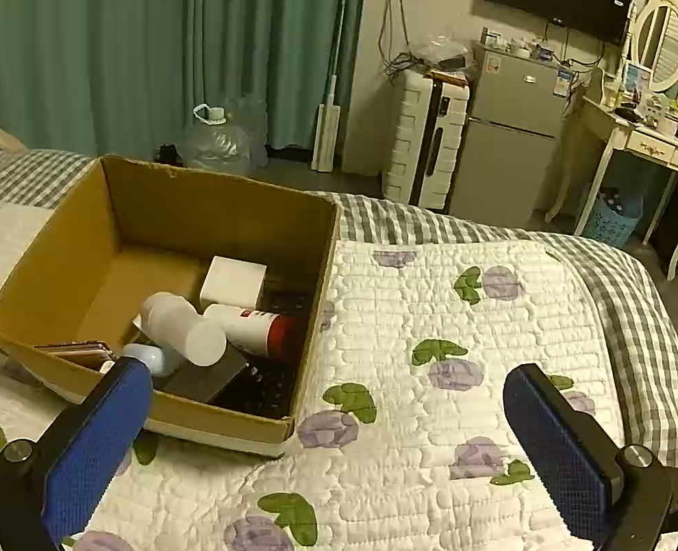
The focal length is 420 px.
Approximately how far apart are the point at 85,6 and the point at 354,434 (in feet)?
5.881

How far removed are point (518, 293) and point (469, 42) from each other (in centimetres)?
175.8

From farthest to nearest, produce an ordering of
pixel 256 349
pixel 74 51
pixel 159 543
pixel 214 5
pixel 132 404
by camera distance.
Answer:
pixel 214 5 → pixel 74 51 → pixel 256 349 → pixel 159 543 → pixel 132 404

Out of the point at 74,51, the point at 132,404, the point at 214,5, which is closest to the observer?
the point at 132,404

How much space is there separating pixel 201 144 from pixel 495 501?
1672 millimetres

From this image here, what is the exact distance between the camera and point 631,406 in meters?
0.328

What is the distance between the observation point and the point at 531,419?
3.62 inches

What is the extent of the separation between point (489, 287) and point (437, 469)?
0.707 feet

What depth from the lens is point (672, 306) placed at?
5.863 feet

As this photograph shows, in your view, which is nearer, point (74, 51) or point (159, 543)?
point (159, 543)

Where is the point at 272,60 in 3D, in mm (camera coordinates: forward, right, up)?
(1921, -331, 1086)

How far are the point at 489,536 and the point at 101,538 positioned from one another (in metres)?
0.278

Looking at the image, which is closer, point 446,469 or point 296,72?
point 446,469

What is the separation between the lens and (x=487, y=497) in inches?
11.12

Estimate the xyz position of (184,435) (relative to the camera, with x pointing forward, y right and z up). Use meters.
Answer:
(0.271, -0.108, -0.116)

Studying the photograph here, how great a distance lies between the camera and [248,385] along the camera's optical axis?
0.984 ft

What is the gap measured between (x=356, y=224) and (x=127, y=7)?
1689mm

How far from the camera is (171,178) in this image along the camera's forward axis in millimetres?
341

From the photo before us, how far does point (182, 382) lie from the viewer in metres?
0.288

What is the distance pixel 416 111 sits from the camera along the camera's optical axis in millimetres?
1645

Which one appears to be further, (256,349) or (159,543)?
(256,349)

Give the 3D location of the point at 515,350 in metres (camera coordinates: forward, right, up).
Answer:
(0.393, 0.176, -0.077)

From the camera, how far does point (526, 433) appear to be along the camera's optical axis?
0.094m
